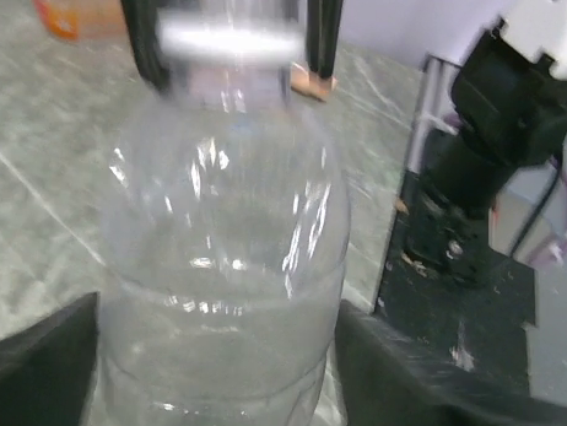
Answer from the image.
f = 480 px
### Which direction, left or right, would you tug the white cap at (190,36) to get it farther from the middle of the image?
left

### For the shortest reach from an image edge to the white cap at (190,36), should the arm enter from the left or right edge?
left

